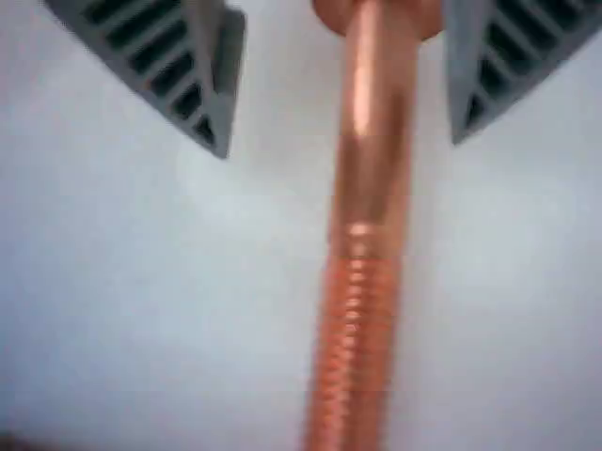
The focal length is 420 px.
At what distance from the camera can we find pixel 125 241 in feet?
0.55

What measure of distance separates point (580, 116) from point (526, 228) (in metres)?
0.04

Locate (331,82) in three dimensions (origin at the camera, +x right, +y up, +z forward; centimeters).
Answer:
(1.0, 4.5, 13.4)

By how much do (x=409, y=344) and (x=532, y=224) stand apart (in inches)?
2.52

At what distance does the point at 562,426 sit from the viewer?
0.17 m

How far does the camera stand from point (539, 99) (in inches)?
5.05

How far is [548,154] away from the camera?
0.13 metres

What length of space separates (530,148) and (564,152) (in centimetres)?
1.1

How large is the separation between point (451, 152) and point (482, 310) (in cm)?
6.2

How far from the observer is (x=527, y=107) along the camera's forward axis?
130mm

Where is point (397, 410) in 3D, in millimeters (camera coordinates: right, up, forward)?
(41, -79, 182)

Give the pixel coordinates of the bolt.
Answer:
[362,263]

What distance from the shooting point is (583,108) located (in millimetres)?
127

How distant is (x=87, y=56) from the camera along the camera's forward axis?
0.14 meters

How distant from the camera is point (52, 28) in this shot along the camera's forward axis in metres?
0.14
